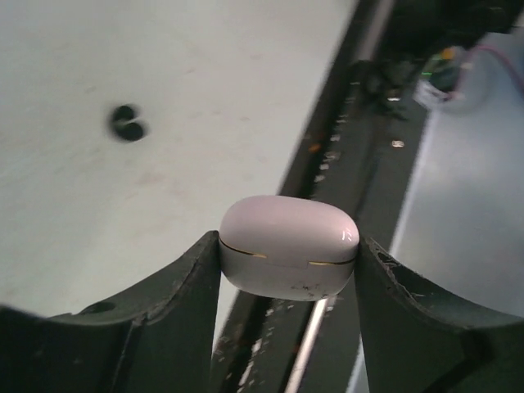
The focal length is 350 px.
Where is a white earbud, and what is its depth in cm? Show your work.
Location: (288, 237)
Edges: (220, 238), (353, 257)
Size in the image = sqrt((353 - 220)^2 + (257 - 238)^2) = 134 px
Actual size: about 4.9 cm
Depth = focal length * actual size / size in the image = 350 * 4.9 / 134 = 12.8 cm
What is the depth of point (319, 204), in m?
0.131
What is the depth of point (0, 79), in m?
0.222
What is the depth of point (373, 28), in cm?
39.5
